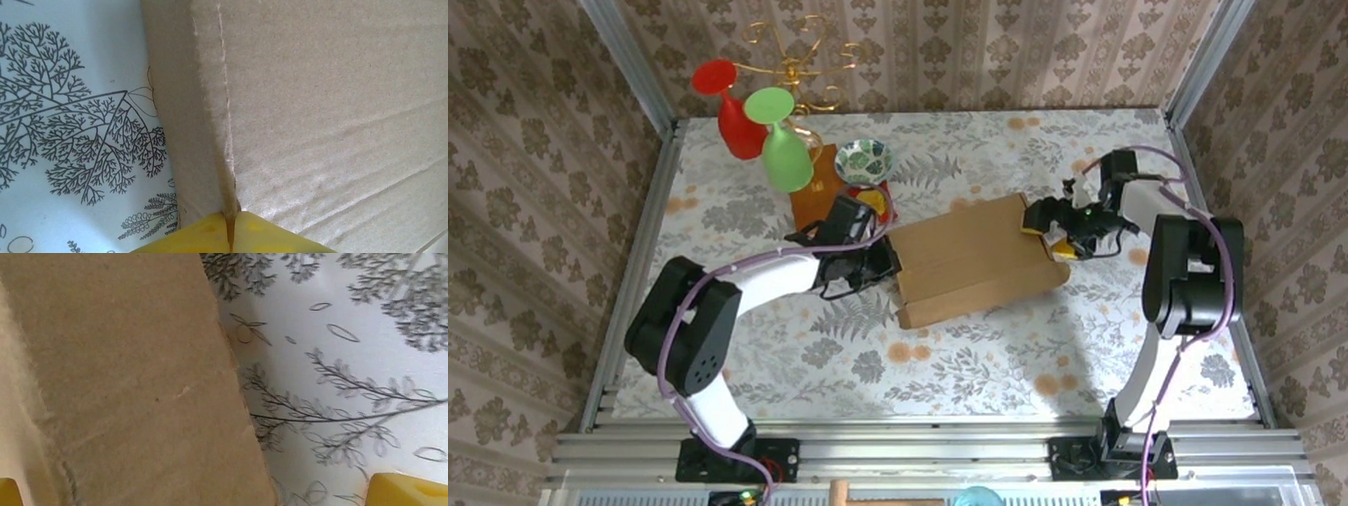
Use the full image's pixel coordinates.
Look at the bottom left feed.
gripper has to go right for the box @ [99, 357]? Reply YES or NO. NO
